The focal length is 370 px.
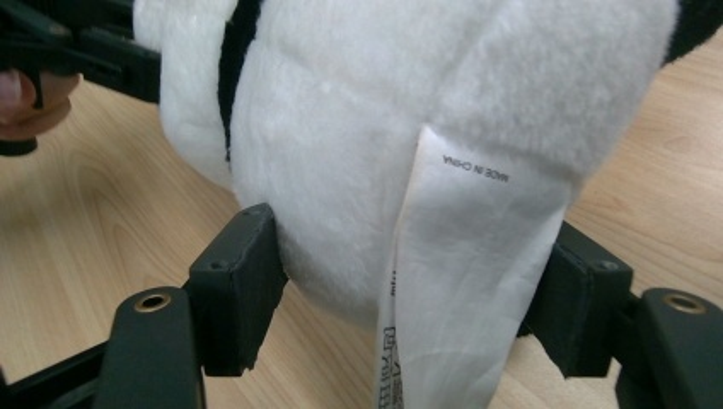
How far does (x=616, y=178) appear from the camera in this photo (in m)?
0.213

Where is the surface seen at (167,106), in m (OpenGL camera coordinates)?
(-0.082, 0.042, -0.157)

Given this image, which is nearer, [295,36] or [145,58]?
[295,36]

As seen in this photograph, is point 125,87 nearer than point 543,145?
No

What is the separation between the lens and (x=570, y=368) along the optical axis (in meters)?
0.071

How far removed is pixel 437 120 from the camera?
0.064 m

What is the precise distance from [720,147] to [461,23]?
233mm

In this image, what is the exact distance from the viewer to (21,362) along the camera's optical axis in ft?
0.731

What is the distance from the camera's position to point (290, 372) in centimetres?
18.8

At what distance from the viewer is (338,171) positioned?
0.322ft

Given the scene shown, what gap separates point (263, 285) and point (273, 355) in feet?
0.420

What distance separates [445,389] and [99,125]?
392 mm

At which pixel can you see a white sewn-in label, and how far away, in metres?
(457, 282), 0.072 metres

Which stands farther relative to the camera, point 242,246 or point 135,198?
point 135,198

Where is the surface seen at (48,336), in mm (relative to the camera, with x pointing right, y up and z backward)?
(-194, -82, -229)

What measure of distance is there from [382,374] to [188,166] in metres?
0.264

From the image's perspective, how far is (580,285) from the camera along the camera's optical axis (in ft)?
0.224

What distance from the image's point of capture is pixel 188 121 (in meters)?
0.152
